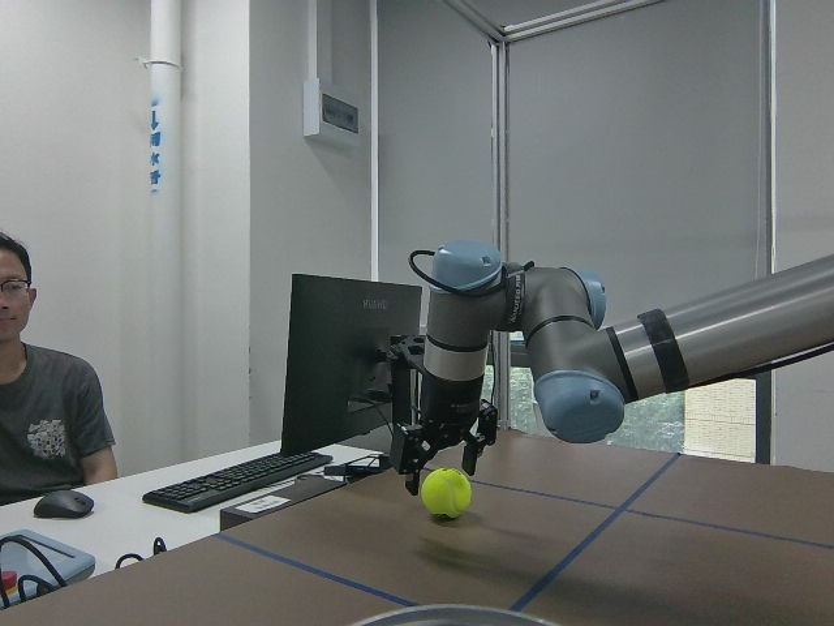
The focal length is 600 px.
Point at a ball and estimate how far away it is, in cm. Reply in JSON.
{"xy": [447, 489], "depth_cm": 81.8}
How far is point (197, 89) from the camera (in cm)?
248.3
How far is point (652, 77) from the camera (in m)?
2.280
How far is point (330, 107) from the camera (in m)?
2.689
